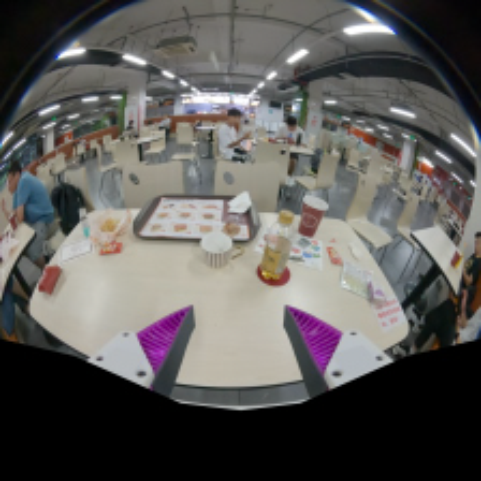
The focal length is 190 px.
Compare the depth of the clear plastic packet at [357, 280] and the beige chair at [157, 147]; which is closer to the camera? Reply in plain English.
When the clear plastic packet at [357, 280] and the beige chair at [157, 147] are compared by distance to the camera, the closer is the clear plastic packet.
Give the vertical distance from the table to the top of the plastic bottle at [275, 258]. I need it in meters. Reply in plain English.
The top of the plastic bottle at [275, 258] is 0.168 m above the table.
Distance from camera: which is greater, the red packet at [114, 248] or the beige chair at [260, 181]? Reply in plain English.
Measured from the camera, the farther of the red packet at [114, 248] and the beige chair at [260, 181] is the beige chair.
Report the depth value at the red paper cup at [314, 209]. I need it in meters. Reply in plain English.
The camera is separated from the red paper cup at [314, 209] by 0.554 m.
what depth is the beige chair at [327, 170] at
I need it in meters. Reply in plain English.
The beige chair at [327, 170] sits 1.832 m from the camera.
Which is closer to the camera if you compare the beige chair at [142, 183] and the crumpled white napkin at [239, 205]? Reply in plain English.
Depth-wise, of the beige chair at [142, 183] and the crumpled white napkin at [239, 205], the nearer is the crumpled white napkin.
